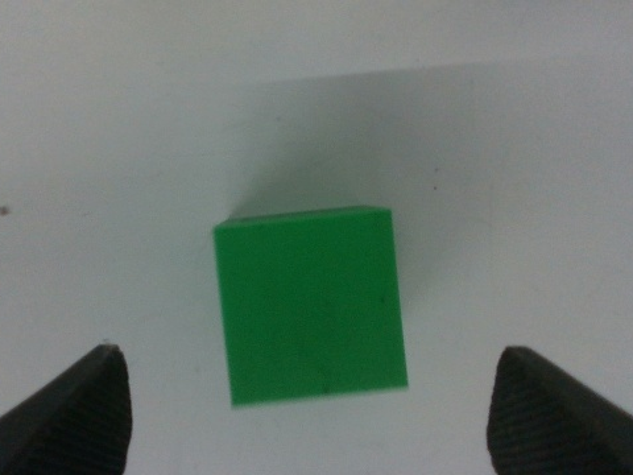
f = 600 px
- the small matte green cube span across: 4.8 cm
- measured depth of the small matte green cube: 16.3 cm
